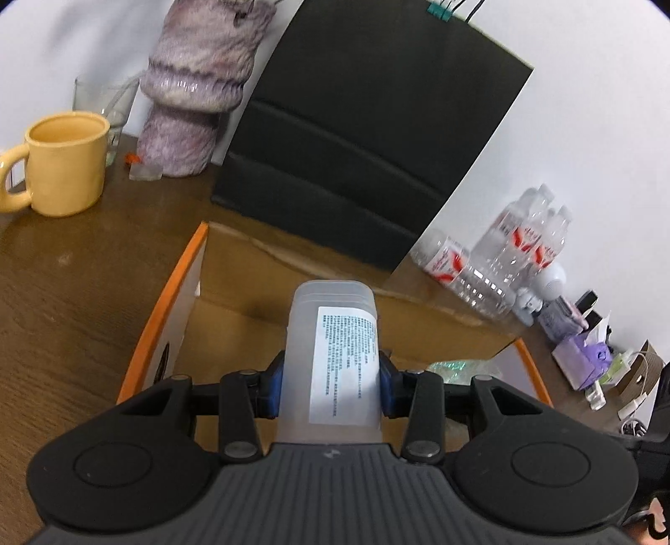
depth reading for the purple vase at column 197, row 83 ... 26cm.
Euclidean the white label at column 335, row 352–the spot at pixel column 233, row 184 ... 28cm.
the white label at column 335, row 352/the black paper bag at column 360, row 138 closer to camera ... The white label.
measured distance the spot at pixel column 257, row 214 to the purple vase at column 197, row 83 ... 17cm.
estimated depth of the spot at pixel column 570, row 286 ... 59cm.
